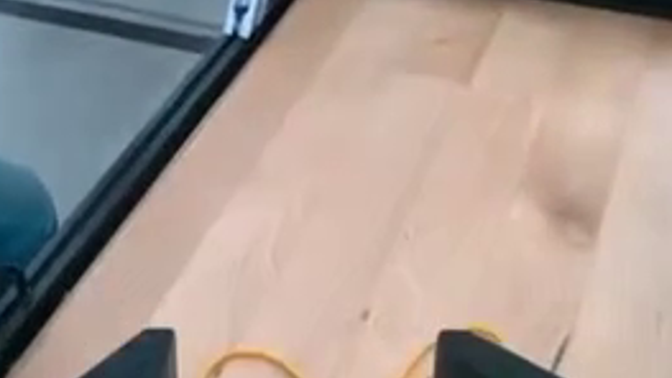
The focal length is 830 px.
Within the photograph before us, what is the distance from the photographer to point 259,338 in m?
0.390

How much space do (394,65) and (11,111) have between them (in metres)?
1.537

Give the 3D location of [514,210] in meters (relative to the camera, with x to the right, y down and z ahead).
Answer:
(0.092, 0.012, 0.448)

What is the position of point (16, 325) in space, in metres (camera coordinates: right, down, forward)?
(-0.156, 0.067, 0.389)

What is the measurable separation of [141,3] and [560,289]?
6.361 feet

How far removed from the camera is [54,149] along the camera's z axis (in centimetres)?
175.6

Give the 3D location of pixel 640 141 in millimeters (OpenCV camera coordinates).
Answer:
(167, -26, 486)

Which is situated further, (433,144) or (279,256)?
(433,144)

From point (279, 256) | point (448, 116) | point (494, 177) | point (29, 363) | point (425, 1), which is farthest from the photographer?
point (425, 1)

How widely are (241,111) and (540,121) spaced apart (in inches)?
6.96

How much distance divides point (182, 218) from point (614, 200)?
0.228m

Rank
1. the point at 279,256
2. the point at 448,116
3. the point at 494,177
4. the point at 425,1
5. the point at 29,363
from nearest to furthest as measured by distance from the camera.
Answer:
the point at 29,363, the point at 279,256, the point at 494,177, the point at 448,116, the point at 425,1

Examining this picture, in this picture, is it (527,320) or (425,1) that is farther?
(425,1)

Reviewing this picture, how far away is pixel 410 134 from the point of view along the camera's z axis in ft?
1.620

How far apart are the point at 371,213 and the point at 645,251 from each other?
0.444 ft

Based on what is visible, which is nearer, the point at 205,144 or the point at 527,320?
the point at 527,320

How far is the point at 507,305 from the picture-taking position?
40.3 centimetres

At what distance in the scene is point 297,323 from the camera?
1.299 feet

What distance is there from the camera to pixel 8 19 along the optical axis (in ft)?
7.024

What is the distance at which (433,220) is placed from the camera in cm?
44.4

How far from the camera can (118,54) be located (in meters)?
2.005

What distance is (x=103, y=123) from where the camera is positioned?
1.816 meters

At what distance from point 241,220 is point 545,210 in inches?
6.27
